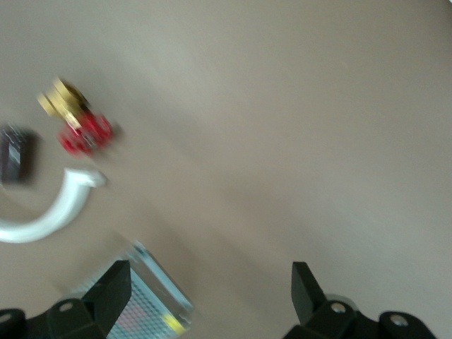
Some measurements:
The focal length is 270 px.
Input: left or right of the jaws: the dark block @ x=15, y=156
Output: left
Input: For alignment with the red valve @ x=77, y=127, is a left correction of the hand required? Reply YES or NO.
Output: YES
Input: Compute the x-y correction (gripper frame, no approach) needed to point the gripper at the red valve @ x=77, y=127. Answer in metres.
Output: left by 0.139 metres and up by 0.097 metres
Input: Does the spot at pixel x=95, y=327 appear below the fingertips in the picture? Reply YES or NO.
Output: YES
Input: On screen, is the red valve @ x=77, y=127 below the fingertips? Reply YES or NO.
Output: NO
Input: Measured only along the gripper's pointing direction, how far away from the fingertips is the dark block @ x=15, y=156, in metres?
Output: 0.136 metres
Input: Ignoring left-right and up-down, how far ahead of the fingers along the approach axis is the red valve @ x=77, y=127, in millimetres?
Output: 112 millimetres
